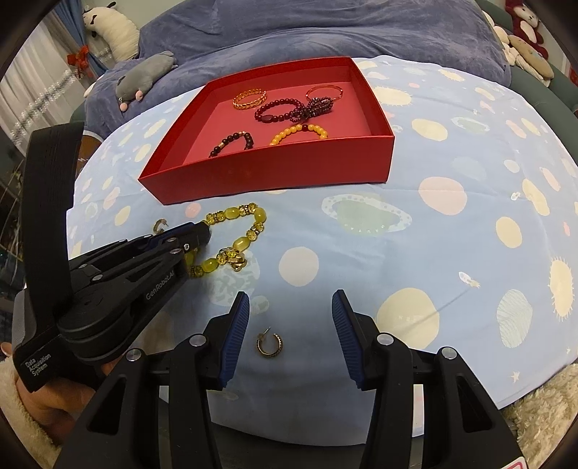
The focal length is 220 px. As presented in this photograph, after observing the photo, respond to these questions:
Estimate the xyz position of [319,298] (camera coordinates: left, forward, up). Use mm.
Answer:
(-20, 149, -38)

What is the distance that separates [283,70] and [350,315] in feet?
1.181

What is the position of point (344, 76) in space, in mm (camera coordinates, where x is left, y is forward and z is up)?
(-86, 278, 266)

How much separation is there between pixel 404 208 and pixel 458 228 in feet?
0.171

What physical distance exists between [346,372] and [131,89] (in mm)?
1363

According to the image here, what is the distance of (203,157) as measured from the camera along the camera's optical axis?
254 mm

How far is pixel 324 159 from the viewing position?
0.533ft

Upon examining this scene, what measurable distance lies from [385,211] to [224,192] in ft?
0.482

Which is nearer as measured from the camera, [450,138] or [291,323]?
[291,323]

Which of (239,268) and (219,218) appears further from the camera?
(219,218)

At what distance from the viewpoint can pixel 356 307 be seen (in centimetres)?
14.0

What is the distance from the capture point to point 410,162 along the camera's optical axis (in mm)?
185

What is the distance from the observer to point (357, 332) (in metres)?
0.081

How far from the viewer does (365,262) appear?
0.153 m

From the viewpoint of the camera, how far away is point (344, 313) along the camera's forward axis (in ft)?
0.313

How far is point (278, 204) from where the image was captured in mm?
193

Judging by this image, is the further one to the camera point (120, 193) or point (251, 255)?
point (120, 193)
